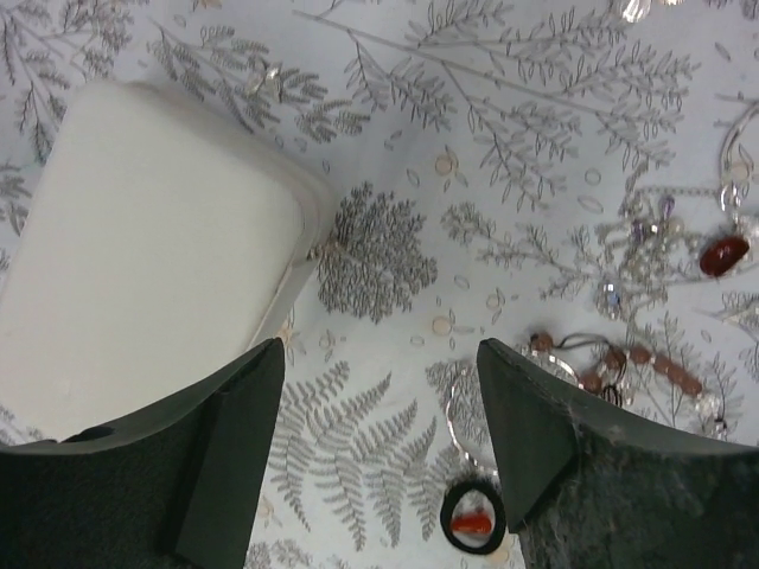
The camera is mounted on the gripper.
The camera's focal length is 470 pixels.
Tell me the distance between the camera and the red stone at <726, 251>.
Options: 56 mm | 185 mm | 101 mm
185 mm
Where's the red stone at <726, 251> relative to the claw, left or right?
Options: right | left
right
